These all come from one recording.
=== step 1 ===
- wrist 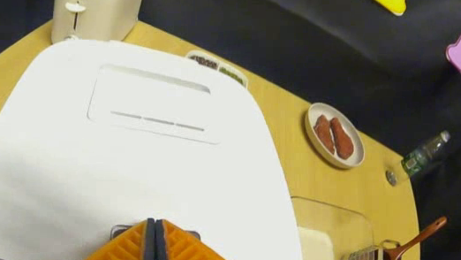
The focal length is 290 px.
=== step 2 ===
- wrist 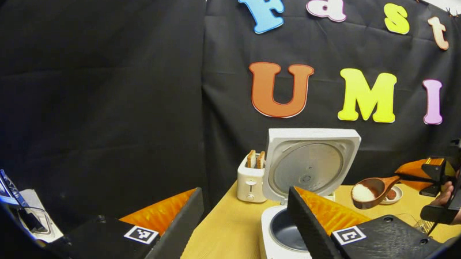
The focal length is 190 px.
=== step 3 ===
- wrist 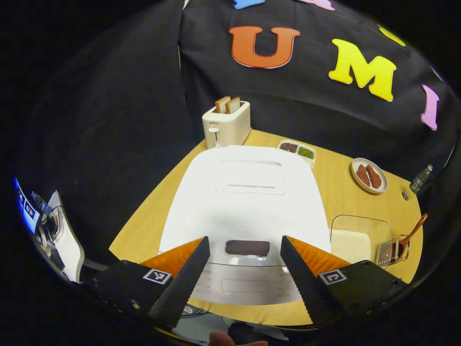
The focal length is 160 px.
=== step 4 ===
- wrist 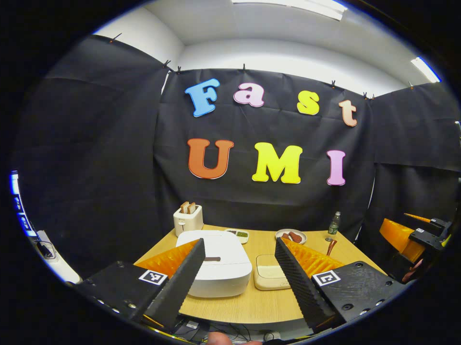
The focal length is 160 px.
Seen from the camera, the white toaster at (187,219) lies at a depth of 70.3 centimetres.
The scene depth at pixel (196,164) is 101.7 centimetres.
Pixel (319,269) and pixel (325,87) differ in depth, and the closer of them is pixel (319,269).
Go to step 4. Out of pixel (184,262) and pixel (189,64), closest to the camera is pixel (184,262).
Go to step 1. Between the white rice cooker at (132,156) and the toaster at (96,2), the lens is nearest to the white rice cooker.
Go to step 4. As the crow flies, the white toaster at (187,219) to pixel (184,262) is 66.1 centimetres.
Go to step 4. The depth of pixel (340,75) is 84.6 centimetres.
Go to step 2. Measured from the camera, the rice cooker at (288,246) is 29.2 centimetres away.
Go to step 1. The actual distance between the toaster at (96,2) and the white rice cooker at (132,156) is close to 31.4 centimetres.
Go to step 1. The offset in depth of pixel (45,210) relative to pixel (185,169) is -7.5 centimetres.
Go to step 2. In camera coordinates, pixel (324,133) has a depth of 35.5 centimetres.
